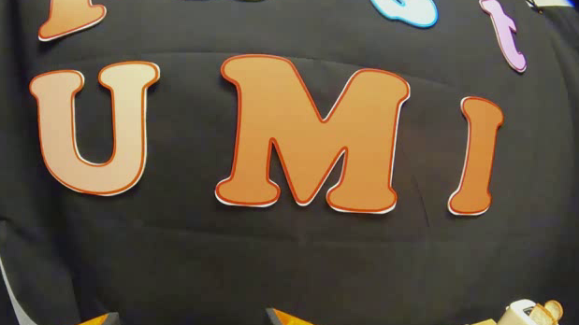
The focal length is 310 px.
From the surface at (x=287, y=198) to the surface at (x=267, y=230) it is 3.2 inches.
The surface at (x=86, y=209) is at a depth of 20.7 inches.
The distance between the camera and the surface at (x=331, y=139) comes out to 21.7 inches.
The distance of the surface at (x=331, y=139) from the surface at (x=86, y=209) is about 21.1 inches.
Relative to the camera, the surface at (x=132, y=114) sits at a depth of 19.7 inches.
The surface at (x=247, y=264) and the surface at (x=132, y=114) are 16.1 inches apart.
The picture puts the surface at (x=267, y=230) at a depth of 22.0 inches.
